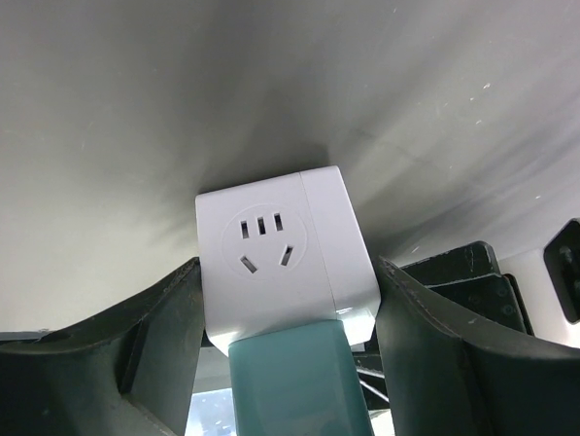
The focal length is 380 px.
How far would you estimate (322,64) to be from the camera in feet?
0.398

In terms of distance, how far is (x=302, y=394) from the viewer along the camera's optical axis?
0.111 m

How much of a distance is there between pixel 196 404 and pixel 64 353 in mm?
433

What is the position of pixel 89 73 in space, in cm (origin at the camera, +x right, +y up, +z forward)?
(-5.4, 3.9, 10.1)

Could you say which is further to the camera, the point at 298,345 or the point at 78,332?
the point at 298,345

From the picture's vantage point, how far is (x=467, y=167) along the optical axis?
7.95 inches

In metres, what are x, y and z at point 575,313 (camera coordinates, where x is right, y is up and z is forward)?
(0.141, -0.047, 0.186)

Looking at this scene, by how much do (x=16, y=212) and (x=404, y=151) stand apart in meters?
0.158

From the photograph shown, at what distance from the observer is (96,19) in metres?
0.091

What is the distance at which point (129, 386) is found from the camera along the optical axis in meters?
0.076

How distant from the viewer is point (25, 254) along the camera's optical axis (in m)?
0.153

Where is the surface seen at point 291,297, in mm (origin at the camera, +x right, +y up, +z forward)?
(1, -25, 122)

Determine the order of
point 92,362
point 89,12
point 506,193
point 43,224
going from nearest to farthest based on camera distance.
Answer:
point 92,362, point 89,12, point 43,224, point 506,193

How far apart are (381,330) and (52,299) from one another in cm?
15.9

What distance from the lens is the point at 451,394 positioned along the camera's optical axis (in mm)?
72

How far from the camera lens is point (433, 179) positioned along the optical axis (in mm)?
202

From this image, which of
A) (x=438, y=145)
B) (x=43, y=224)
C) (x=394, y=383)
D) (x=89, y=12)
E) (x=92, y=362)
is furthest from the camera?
(x=438, y=145)

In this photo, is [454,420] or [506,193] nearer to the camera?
[454,420]

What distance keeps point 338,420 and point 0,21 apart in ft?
0.433

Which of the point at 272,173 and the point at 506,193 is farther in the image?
the point at 506,193

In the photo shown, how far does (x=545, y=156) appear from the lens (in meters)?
0.218

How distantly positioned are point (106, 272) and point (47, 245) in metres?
0.034

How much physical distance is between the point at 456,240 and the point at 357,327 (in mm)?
184
